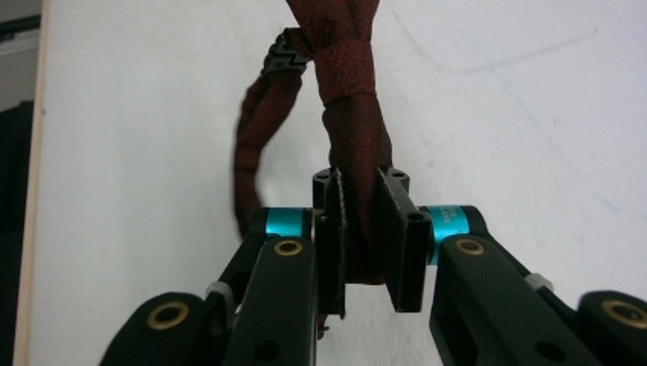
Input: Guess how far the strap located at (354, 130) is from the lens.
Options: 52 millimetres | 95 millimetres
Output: 95 millimetres
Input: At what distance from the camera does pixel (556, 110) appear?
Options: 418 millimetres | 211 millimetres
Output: 211 millimetres
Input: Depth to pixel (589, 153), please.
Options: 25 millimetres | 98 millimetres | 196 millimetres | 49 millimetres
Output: 196 millimetres
